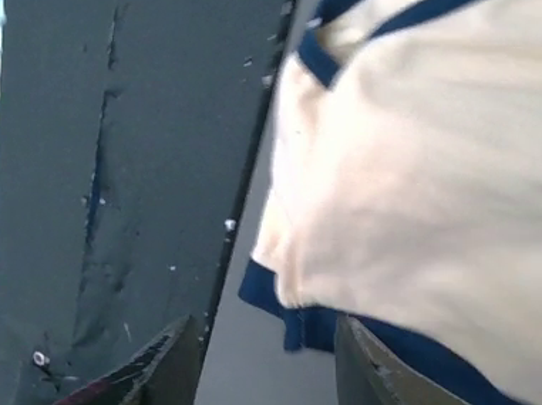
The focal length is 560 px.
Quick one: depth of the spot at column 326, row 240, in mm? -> about 166 millimetres
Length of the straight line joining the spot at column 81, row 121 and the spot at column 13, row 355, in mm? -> about 129 millimetres
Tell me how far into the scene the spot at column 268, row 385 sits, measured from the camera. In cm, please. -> about 21.6 centimetres
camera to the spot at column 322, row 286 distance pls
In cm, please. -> about 17.2 centimetres
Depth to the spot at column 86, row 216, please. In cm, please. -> about 23.1 centimetres
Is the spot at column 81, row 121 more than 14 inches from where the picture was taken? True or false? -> false
